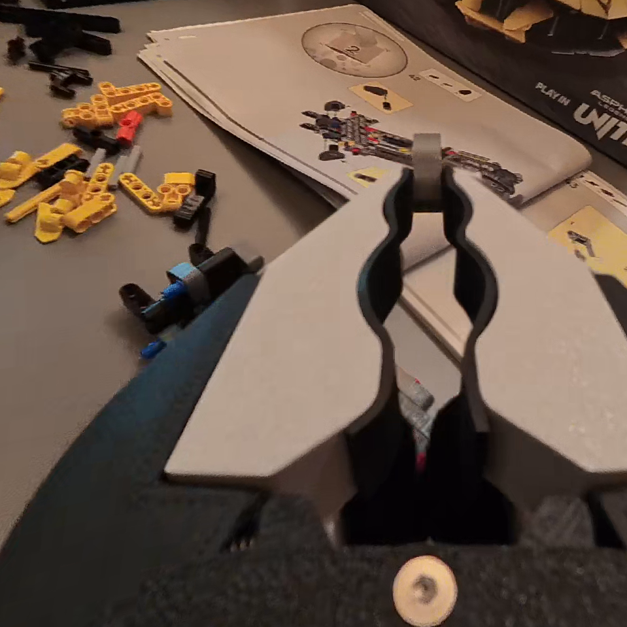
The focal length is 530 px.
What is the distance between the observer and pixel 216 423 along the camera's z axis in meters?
0.08

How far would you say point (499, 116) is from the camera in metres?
0.35

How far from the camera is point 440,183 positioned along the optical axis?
0.13 m

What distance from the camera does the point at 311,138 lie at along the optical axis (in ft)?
1.03

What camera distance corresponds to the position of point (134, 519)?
2.75 inches

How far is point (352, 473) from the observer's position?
2.98 inches

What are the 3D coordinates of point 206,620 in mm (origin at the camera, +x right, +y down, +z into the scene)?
(-8, 27, 56)

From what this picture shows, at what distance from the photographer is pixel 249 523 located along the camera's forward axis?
0.07m

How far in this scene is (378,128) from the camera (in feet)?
1.08

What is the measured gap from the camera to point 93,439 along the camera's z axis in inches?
3.12

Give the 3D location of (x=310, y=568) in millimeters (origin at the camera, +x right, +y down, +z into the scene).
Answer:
(1, 24, 57)

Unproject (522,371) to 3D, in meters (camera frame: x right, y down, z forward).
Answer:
(0.031, 0.008, 0.074)
